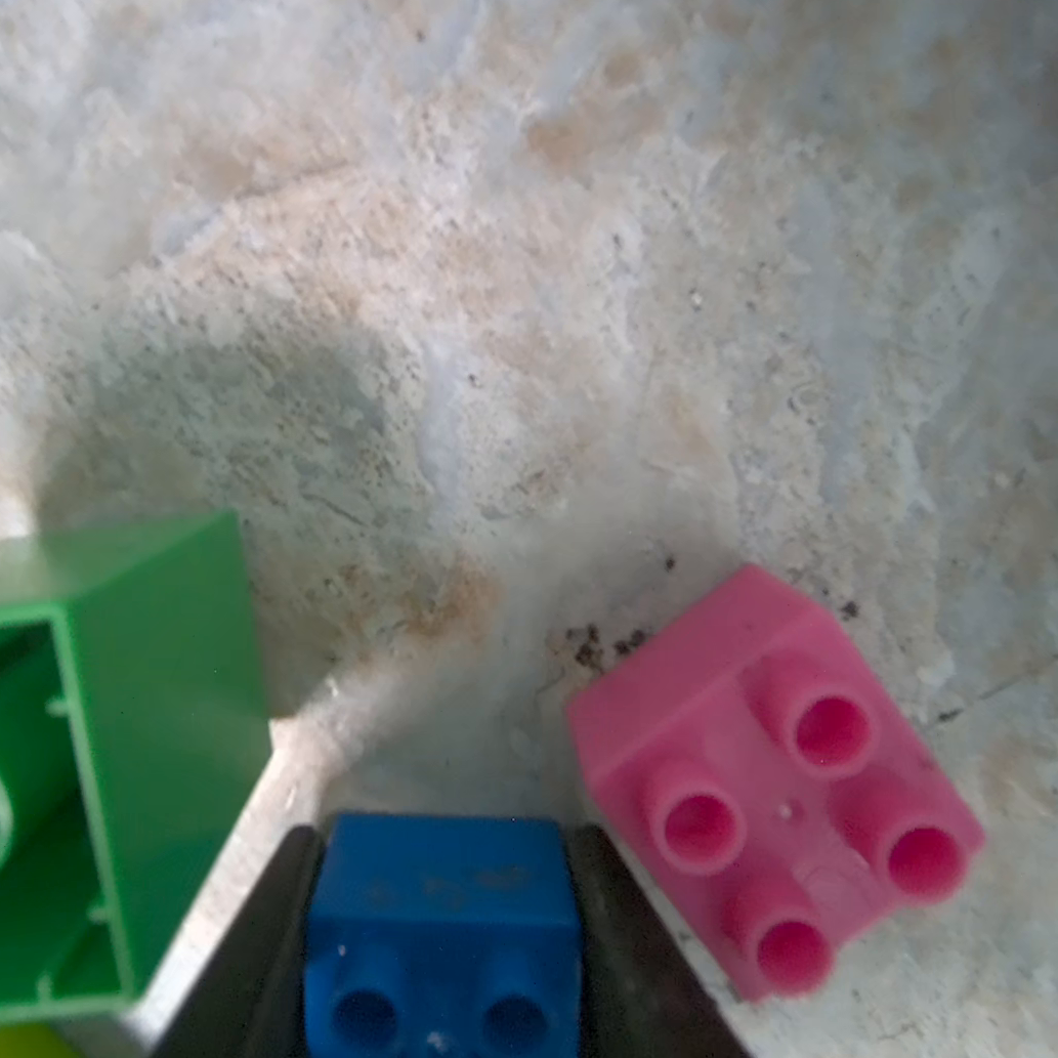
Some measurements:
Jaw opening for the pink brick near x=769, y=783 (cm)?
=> 3.1
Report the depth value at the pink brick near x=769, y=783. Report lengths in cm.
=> 7.5
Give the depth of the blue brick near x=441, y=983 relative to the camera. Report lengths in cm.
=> 7.5
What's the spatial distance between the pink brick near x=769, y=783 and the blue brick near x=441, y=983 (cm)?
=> 4.1
